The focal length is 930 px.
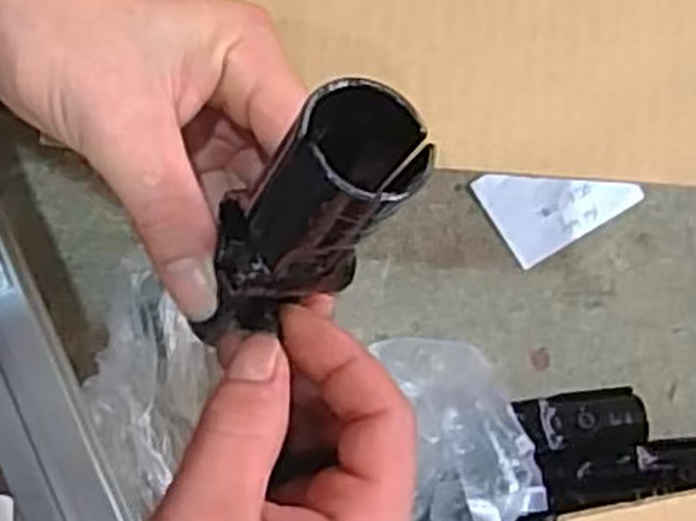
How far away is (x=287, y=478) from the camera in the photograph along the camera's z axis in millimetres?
280

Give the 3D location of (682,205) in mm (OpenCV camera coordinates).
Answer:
(224, -37, 632)

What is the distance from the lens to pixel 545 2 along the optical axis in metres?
0.36

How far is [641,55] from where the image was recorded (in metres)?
0.36

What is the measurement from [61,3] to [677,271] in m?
0.47

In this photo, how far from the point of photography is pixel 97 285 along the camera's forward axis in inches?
23.40

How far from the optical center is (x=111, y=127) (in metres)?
0.26

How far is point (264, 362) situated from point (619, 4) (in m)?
0.21

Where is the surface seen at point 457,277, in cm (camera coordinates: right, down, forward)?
(7.1, 1.1, 61.2)

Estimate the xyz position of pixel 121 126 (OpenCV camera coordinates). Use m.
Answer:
(-0.064, -0.038, 0.260)

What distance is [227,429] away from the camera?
0.819 ft

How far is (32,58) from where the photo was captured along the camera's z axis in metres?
0.26

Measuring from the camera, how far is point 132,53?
264mm

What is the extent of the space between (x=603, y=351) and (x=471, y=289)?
0.307 ft

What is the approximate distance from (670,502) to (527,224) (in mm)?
265

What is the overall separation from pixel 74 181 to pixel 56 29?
362 millimetres

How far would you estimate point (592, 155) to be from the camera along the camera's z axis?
356mm
